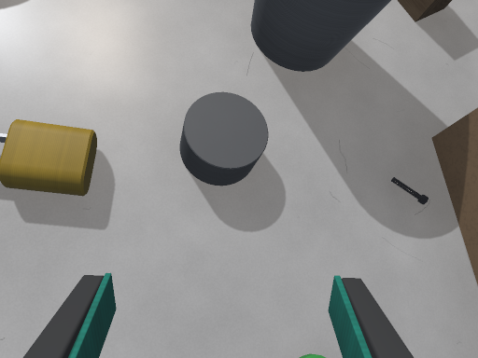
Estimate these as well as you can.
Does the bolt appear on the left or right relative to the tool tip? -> Right.
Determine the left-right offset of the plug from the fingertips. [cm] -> Left by 7.2 cm.
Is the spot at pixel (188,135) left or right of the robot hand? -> Left.
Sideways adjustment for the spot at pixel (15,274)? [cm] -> Left by 8.5 cm.
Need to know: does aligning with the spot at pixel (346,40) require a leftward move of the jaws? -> Nope.
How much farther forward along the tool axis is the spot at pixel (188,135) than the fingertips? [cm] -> 6.7 cm.
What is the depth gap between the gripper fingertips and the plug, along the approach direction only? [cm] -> 5.3 cm.
